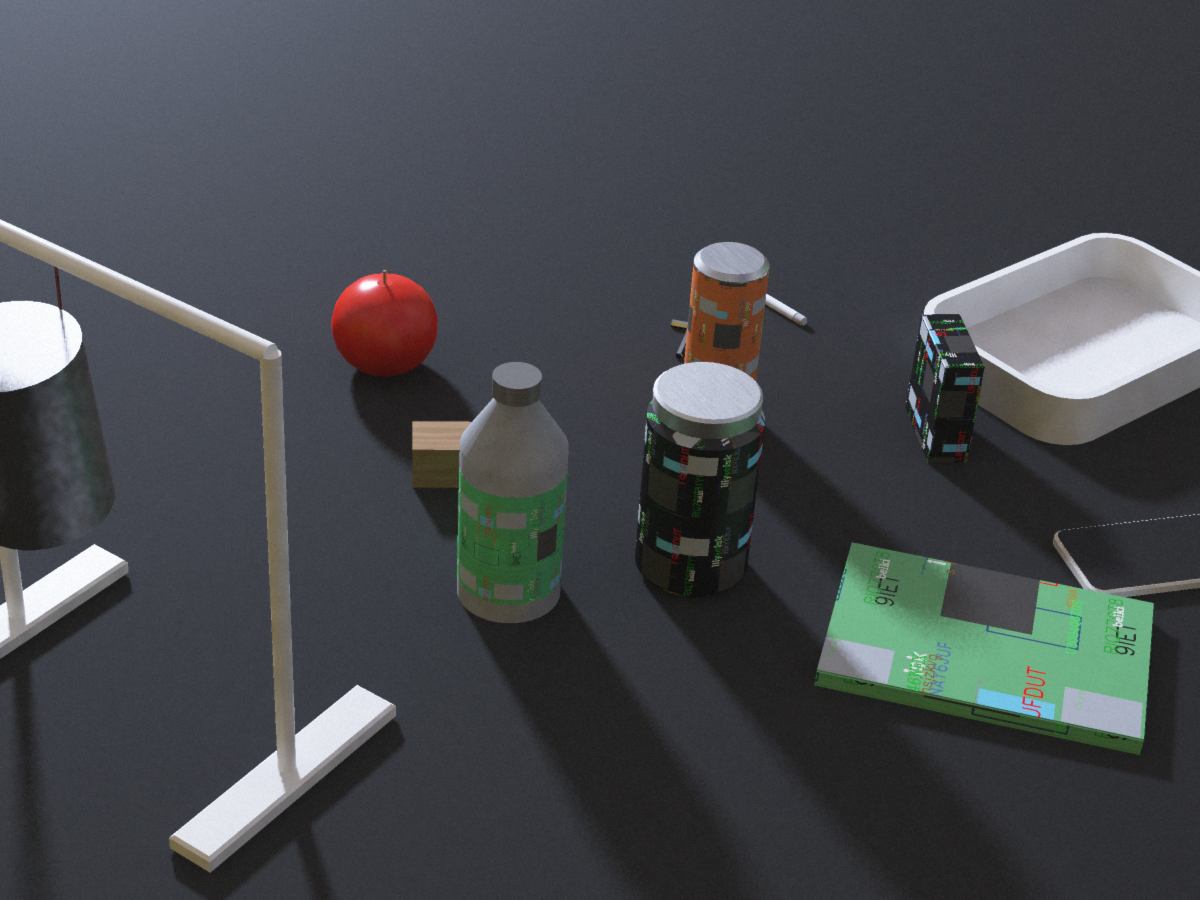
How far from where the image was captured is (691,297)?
1476mm

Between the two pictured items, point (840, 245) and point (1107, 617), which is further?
point (840, 245)

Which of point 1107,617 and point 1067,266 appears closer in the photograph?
point 1107,617

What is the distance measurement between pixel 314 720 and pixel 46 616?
195mm

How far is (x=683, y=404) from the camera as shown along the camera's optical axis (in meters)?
1.295

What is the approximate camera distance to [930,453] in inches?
59.05

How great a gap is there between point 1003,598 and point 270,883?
514 mm

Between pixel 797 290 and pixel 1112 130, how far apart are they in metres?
0.458

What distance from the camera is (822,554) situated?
4.629 ft

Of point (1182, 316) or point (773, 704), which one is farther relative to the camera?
point (1182, 316)

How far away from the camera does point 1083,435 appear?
1533 mm

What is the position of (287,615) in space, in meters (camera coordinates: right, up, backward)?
(-0.169, -0.089, -1.131)

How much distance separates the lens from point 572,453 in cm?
149.1

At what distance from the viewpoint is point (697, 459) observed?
1.296m

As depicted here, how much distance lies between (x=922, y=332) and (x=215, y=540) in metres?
0.524

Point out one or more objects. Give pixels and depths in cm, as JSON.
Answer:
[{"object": "hex key", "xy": [682, 343], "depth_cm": 161.0}, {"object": "can", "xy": [727, 306], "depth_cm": 145.5}]

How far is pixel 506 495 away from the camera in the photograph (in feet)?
4.186

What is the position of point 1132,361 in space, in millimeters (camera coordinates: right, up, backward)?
(414, 69, -1630)
